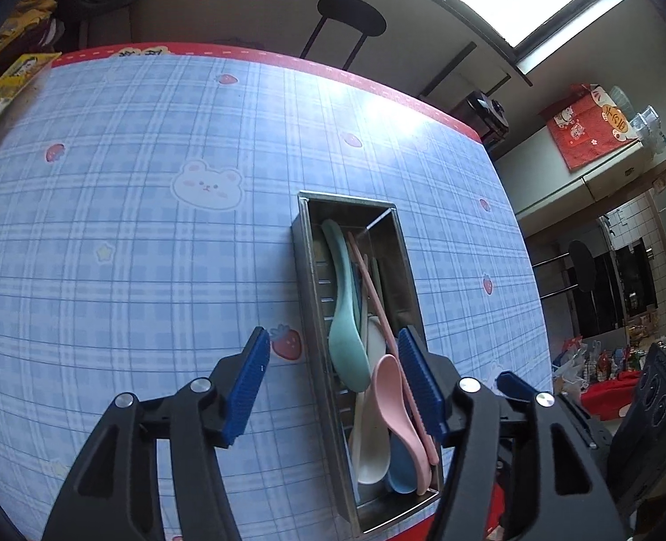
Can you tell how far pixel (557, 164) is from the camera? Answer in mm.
1134 millimeters
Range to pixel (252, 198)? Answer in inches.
9.1 inches
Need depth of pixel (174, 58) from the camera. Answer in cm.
23.7 centimeters
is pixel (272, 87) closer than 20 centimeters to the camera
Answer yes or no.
No
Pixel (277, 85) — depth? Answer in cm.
29.4 centimeters
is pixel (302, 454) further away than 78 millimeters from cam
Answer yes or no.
Yes
